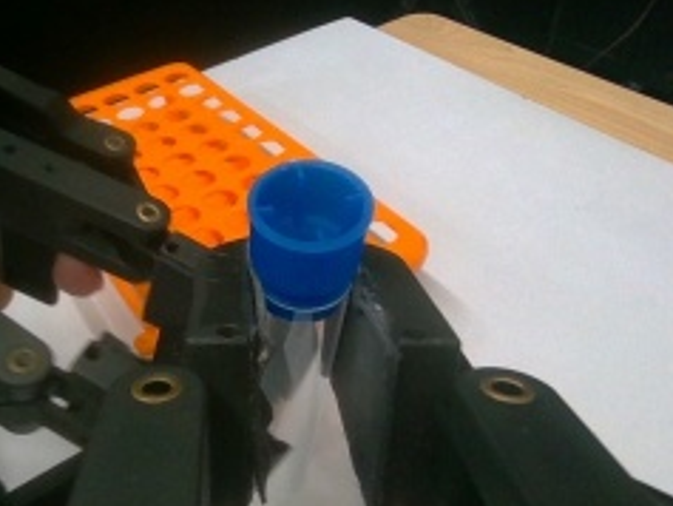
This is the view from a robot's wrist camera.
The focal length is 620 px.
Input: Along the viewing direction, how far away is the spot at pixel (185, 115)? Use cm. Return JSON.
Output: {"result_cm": 37.4}
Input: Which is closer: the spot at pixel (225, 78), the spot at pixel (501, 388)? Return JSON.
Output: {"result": "spot at pixel (501, 388)"}
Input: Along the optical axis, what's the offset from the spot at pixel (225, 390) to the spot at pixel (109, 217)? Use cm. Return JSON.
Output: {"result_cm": 5.8}
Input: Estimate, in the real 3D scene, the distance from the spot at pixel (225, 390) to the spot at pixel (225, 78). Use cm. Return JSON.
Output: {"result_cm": 47.0}
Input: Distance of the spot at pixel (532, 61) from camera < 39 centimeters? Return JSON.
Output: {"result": false}
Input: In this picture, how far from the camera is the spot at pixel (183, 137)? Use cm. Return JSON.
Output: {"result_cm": 35.1}
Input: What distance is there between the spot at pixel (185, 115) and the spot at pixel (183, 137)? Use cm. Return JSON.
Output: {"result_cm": 3.0}
